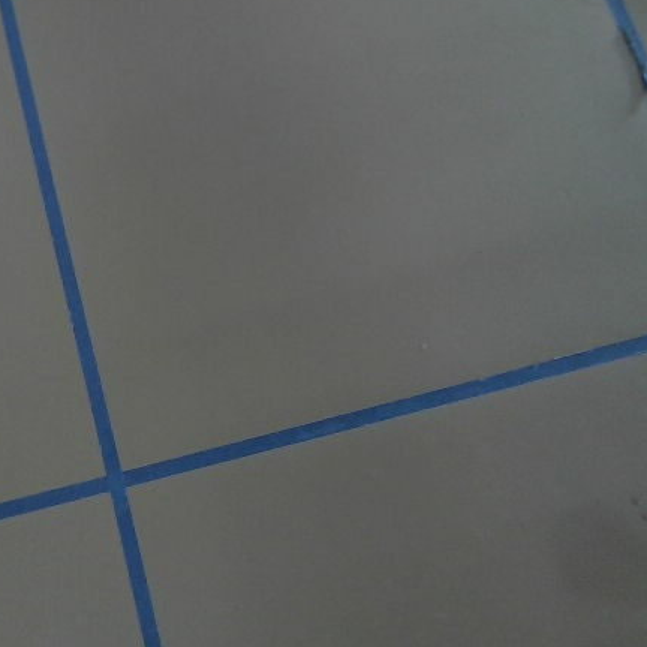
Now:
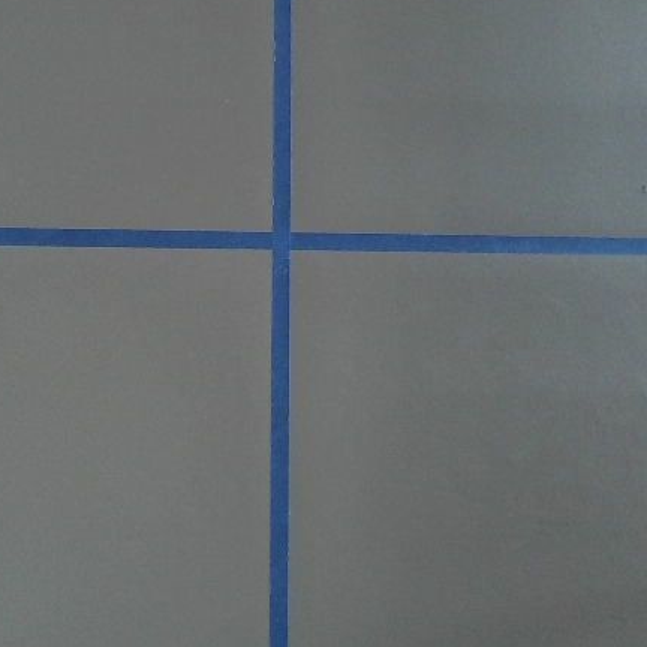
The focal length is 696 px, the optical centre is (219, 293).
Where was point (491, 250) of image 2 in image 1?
[301, 440]
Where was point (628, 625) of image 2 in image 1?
out of view
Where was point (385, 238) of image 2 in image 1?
[205, 455]
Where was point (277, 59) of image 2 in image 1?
[76, 323]
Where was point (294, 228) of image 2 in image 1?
[124, 467]
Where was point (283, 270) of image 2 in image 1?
[124, 507]
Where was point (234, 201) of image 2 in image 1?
[67, 457]
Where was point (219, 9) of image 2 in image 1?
[18, 296]
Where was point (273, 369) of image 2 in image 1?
[135, 601]
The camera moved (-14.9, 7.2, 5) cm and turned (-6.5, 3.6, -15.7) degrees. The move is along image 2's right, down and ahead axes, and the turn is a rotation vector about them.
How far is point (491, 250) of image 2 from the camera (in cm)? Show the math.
Same point in image 1: (301, 440)
Lens distortion: small
Without the rotation = (301, 440) rotated by (6.5, -3.6, 15.7) degrees = (225, 370)
Shift in x = 225 - 491 = -266 px
Pixels from centre = 225 - 219 = 6 px
Depth = (focal length × move right - pixels from centre × move ahead) / shift = (696 × (-14.9) - 6 × 5) / (-266) = (-10370.4 - 30) / (-266) = -10400.4 / (-266) = 39.1 cm
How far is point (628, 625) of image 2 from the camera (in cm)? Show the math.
Same point in image 1: out of view, so can't triangulate
Depth ≈ 37.6 cm
